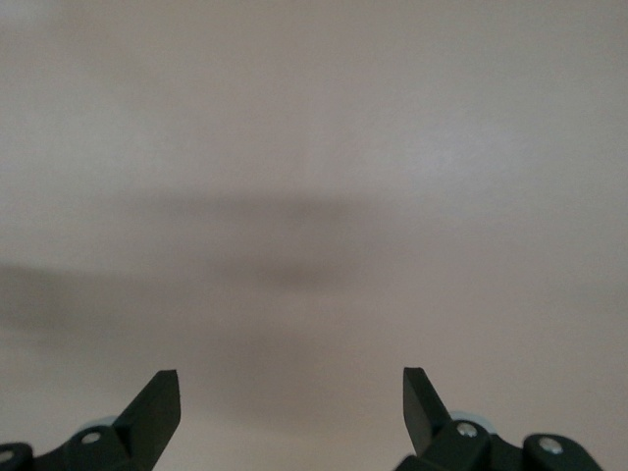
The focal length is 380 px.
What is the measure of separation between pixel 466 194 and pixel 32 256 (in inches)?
25.60

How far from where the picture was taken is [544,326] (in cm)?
48.5

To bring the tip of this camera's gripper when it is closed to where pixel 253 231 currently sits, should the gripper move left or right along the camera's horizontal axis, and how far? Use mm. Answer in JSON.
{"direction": "left", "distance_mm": 76}

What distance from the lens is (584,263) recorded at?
18.35 inches

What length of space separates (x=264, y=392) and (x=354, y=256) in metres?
0.25

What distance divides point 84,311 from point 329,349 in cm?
38.9

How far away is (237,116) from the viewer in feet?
1.67

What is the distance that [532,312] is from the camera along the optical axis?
48.5 cm

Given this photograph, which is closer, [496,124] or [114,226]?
[496,124]

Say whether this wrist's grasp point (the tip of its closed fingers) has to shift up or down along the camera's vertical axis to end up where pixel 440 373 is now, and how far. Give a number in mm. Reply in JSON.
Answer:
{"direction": "down", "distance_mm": 127}

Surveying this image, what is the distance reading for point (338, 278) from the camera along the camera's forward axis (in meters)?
0.52

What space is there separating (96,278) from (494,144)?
595mm

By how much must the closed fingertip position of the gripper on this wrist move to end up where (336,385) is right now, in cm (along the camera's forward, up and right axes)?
(38.0, -15.3, 3.9)

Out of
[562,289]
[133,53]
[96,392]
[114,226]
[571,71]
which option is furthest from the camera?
[96,392]

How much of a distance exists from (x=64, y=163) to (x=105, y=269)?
0.553 ft

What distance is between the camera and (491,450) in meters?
0.10

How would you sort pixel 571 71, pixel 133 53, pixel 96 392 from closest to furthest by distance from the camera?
1. pixel 571 71
2. pixel 133 53
3. pixel 96 392

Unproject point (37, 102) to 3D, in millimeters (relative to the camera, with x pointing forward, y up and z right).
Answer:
(552, 198, -409)

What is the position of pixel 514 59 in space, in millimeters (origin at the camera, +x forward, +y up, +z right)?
(444, 210, 234)

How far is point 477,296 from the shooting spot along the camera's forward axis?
493 millimetres

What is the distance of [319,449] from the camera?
0.56 metres

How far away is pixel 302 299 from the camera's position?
1.747 ft

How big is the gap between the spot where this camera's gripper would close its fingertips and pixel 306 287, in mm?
365

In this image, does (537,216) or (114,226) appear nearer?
(537,216)

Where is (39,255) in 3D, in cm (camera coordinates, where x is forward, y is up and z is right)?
(58.9, -2.9, -43.3)

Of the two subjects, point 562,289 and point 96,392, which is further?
point 96,392

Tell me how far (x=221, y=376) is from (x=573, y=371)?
1.594 ft
